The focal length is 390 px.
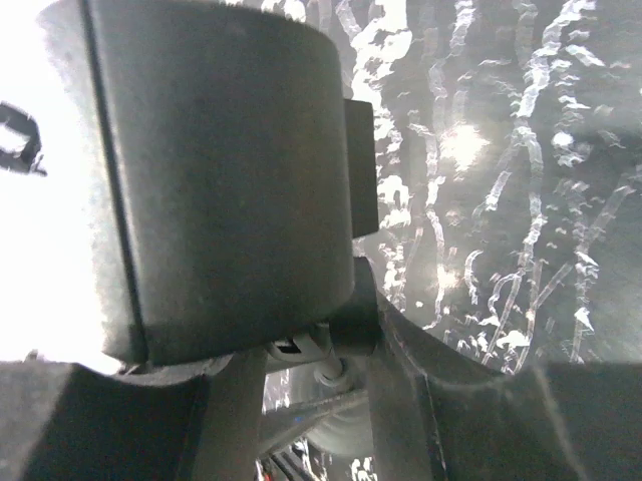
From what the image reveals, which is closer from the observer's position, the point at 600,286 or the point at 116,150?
the point at 116,150

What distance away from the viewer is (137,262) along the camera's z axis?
0.066 metres

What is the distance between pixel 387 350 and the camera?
9.1 cm

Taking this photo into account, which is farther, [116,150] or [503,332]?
[503,332]

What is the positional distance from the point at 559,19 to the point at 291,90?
223 millimetres

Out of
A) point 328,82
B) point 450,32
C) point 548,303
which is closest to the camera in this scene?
point 328,82

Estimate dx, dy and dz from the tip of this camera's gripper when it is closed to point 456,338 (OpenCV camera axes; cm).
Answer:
(10.7, 5.3, 15.5)

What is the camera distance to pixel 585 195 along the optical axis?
22.0 centimetres

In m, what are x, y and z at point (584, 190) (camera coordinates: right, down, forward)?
(0.149, -0.030, 0.220)

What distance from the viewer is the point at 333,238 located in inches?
3.43

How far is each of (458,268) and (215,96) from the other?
262mm

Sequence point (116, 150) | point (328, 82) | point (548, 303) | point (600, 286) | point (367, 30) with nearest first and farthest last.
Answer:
point (116, 150) < point (328, 82) < point (600, 286) < point (548, 303) < point (367, 30)

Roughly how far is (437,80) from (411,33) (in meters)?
0.045

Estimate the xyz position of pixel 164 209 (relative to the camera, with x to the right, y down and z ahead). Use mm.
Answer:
(-26, -6, 65)

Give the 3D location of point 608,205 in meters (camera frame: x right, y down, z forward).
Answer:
(0.157, -0.021, 0.212)

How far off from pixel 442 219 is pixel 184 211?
260 millimetres

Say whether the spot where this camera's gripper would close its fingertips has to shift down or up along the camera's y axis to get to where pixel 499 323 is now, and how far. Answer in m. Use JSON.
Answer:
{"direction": "down", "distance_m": 0.035}

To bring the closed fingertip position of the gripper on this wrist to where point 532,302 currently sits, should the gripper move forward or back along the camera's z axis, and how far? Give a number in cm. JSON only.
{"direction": "forward", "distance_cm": 10.4}

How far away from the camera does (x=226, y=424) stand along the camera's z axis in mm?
74

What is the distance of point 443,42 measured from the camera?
275mm

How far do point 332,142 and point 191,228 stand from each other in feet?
0.119

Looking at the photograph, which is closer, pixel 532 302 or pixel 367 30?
pixel 532 302

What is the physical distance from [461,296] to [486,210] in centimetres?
6.7

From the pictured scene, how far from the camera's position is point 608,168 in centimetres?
20.9

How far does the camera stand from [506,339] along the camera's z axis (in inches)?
10.71

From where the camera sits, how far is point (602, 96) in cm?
20.7

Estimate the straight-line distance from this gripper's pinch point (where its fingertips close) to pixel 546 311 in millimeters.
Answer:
175
